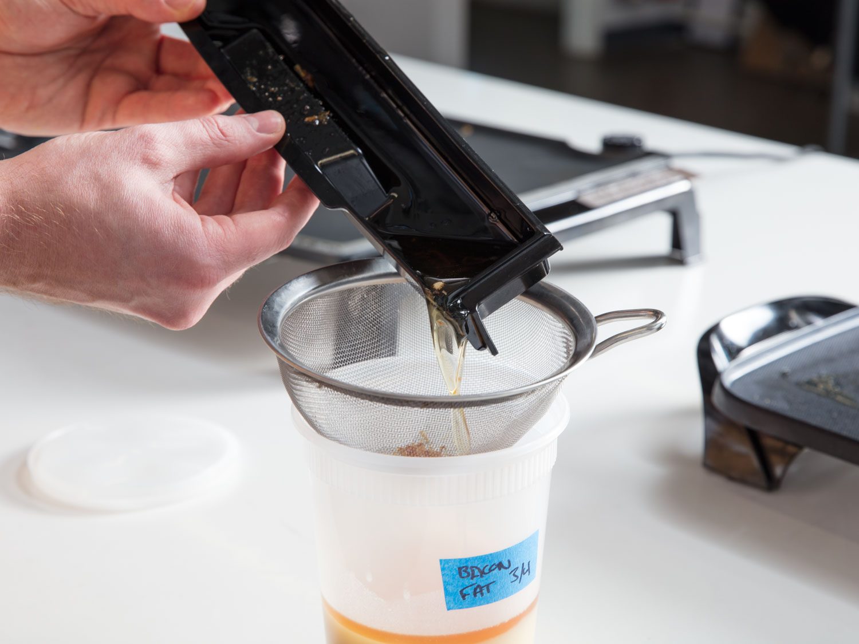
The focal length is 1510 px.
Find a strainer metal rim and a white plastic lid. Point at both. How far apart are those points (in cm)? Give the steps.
Strainer metal rim: at (390, 276), depth ≈ 73.8 cm
White plastic lid: at (131, 462), depth ≈ 86.5 cm
Offset across the image ≈ 18.4 cm
Depth offset = 86.5 - 73.8 = 12.7 cm
Straight-line distance = √(offset across the image² + depth offset²) = √(18.4² + 12.7²) = 22.4 cm
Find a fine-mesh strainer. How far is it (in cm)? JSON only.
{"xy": [400, 372], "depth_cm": 73.9}
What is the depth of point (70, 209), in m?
0.742
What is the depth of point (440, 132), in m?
0.753
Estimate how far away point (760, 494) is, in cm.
84.5
